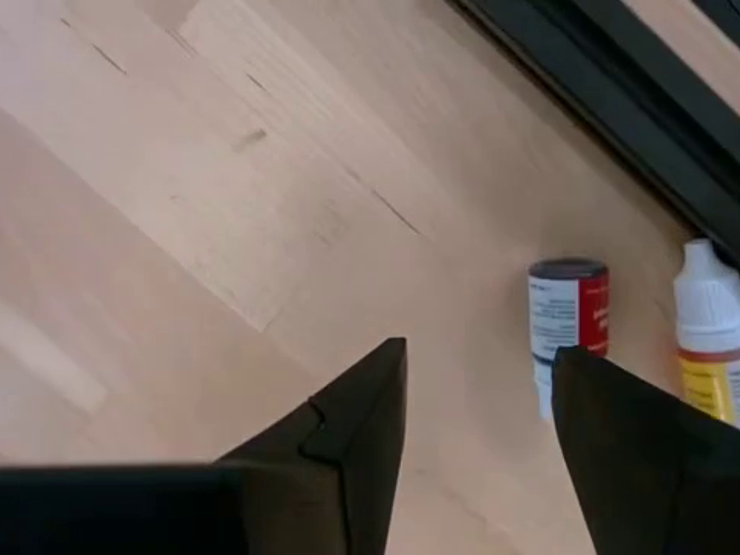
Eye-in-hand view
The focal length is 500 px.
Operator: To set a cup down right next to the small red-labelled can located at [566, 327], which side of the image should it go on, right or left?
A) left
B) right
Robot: B
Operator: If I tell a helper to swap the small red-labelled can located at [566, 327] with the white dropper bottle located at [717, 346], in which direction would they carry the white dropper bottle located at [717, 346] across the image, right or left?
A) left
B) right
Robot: A
